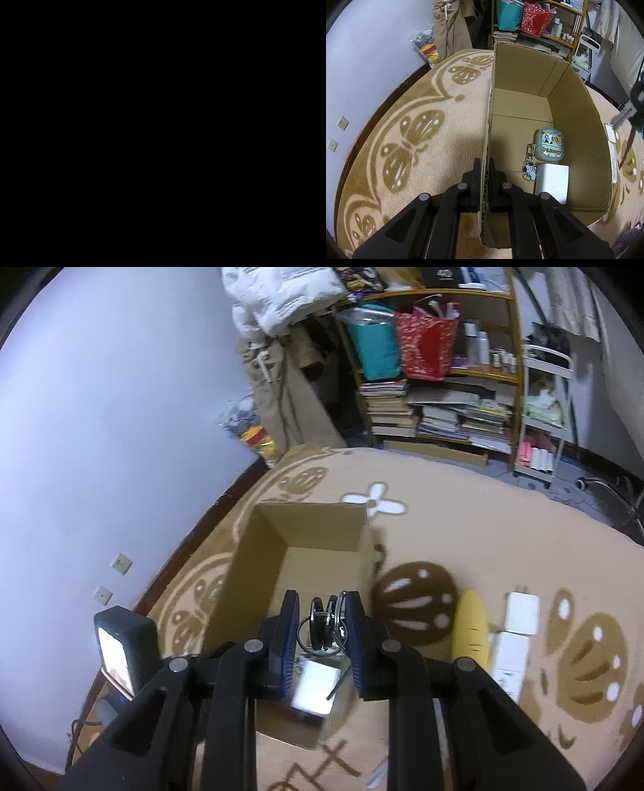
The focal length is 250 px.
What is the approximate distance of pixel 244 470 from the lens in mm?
1300

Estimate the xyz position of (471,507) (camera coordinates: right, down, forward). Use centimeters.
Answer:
(23.1, -4.1, 33.2)

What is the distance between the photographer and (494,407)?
2.289ft

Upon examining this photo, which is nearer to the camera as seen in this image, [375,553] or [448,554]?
[448,554]

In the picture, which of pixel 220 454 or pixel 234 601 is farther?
pixel 220 454

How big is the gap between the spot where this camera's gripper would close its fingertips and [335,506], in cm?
15.6

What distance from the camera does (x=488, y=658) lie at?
8.08 inches

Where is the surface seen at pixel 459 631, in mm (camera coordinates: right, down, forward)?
(150, 105, 224)

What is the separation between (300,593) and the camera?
0.336 metres

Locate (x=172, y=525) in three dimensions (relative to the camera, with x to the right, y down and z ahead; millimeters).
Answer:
(-741, -45, 1078)

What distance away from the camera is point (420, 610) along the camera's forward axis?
0.276 metres

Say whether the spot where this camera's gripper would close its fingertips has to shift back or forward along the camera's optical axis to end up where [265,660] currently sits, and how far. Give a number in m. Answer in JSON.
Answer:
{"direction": "back", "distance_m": 0.054}

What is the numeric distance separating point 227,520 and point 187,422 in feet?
2.535

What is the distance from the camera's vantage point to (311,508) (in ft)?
0.932

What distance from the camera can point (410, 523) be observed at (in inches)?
13.90

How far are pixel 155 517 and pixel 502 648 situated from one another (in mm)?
1287

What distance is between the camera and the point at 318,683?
23.5 centimetres

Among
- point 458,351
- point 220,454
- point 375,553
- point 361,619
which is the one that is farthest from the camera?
point 220,454

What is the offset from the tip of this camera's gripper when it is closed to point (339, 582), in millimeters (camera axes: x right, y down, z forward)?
(25, 27, 200)

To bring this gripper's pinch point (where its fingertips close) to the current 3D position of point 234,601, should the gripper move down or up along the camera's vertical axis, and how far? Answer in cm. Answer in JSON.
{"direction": "down", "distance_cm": 4.0}

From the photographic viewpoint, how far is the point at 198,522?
1.194 meters

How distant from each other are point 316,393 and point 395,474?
2.621 feet

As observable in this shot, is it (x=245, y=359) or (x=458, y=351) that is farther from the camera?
(x=245, y=359)

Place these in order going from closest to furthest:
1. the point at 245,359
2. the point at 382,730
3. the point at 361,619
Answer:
the point at 361,619 < the point at 382,730 < the point at 245,359

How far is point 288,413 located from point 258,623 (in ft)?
3.223

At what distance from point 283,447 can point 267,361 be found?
0.428 metres

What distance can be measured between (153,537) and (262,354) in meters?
0.959
